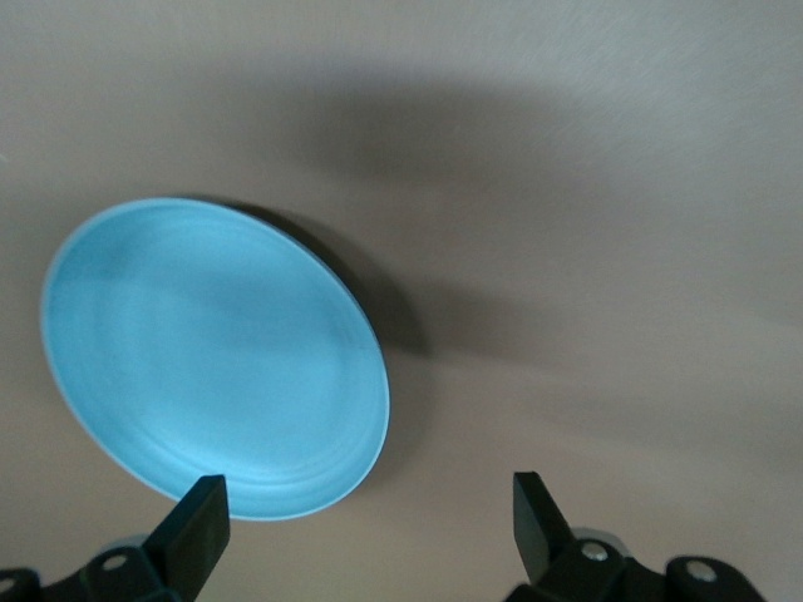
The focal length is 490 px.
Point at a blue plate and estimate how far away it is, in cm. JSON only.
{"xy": [210, 351], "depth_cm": 28.6}
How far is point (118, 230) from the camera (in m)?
0.26
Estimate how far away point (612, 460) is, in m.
0.27
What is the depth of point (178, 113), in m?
0.24
